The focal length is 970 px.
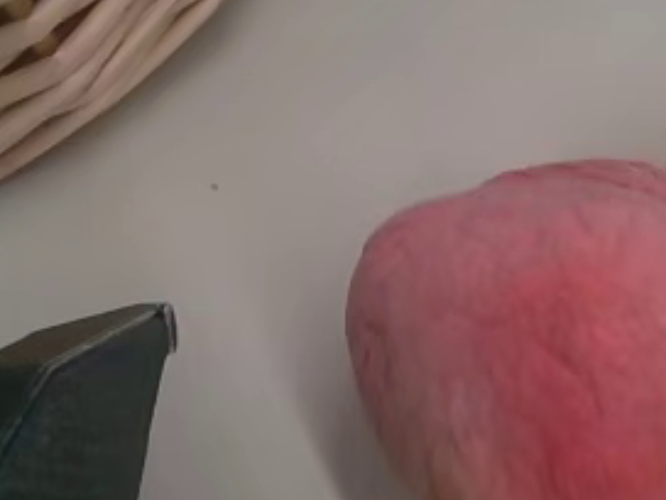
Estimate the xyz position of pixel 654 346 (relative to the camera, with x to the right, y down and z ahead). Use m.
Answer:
(0.036, 0.011, 0.104)

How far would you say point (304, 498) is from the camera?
0.16m

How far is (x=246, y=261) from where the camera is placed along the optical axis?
0.18 meters

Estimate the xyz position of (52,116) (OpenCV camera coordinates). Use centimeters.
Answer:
(-4.8, -2.3, 17.4)

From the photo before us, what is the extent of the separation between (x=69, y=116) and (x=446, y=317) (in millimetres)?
92

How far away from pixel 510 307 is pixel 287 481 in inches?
2.50

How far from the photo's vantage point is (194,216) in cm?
18.7

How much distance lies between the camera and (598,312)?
0.347ft

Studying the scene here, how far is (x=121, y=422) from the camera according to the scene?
9.0cm

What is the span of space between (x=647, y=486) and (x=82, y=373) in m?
0.06

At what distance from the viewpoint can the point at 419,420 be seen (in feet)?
0.38

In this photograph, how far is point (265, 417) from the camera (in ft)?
0.54

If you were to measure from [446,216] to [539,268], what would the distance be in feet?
0.06

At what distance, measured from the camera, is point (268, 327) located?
173 mm

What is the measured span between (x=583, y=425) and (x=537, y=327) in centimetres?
1.2

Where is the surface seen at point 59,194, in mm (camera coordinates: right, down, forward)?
(-52, -11, 191)

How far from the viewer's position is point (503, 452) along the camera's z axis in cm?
10.8

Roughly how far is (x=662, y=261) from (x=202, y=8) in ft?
0.36
